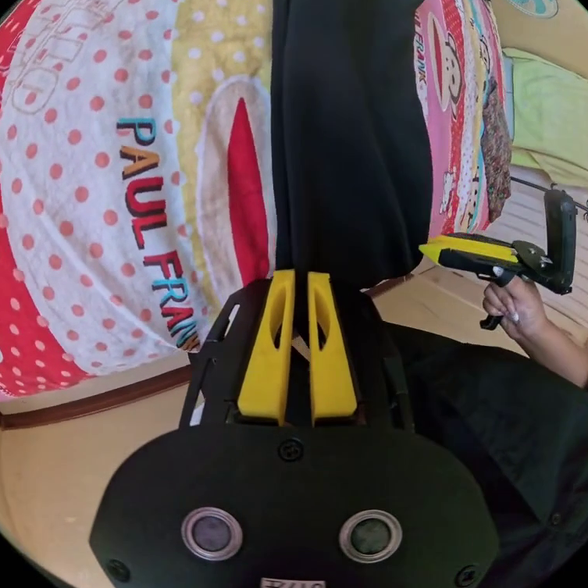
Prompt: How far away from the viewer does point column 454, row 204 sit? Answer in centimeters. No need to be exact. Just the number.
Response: 37

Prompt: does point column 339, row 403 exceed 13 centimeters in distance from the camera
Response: no

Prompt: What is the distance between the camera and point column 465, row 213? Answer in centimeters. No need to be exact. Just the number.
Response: 45

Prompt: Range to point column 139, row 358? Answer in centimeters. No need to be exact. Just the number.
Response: 14

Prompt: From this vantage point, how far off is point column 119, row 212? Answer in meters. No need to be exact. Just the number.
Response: 0.09

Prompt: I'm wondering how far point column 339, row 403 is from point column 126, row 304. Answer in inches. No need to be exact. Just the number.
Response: 5

